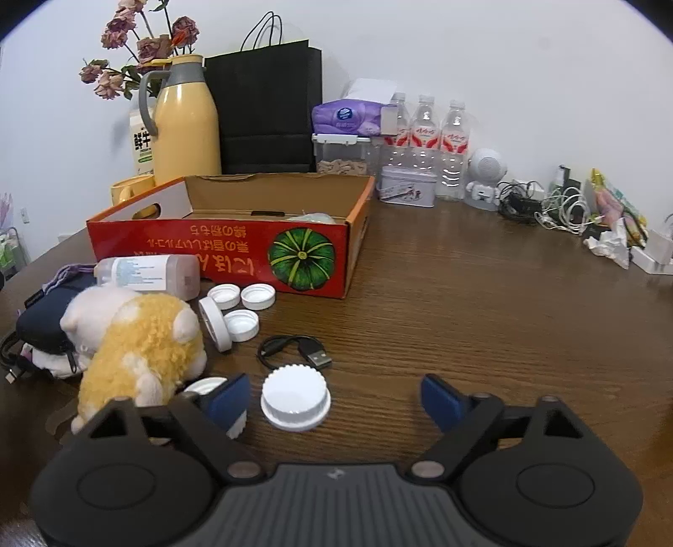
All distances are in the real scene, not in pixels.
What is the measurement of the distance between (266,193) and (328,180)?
103mm

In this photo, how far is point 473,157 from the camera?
0.56 m

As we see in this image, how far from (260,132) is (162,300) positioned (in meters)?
0.53

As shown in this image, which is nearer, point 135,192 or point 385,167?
point 135,192

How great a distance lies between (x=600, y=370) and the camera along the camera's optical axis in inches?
7.80

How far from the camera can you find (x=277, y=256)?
0.26 m

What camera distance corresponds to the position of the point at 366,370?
0.21m

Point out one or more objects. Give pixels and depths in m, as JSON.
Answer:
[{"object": "open red cardboard box", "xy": [235, 248], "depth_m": 0.266}, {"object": "white lid", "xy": [295, 397], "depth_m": 0.169}]

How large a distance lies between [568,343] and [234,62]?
73.7cm

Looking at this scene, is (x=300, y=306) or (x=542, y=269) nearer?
(x=300, y=306)

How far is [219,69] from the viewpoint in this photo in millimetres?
496

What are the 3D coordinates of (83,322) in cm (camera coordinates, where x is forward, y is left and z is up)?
(15.7, 17.0, -1.2)

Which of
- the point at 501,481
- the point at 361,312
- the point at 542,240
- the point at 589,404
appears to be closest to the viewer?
the point at 501,481

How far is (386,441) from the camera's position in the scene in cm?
16.2

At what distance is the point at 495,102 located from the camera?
51.9 cm

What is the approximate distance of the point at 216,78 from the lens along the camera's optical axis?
508mm

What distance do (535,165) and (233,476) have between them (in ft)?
2.60

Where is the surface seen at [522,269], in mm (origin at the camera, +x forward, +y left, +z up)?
(355, -241, 45)
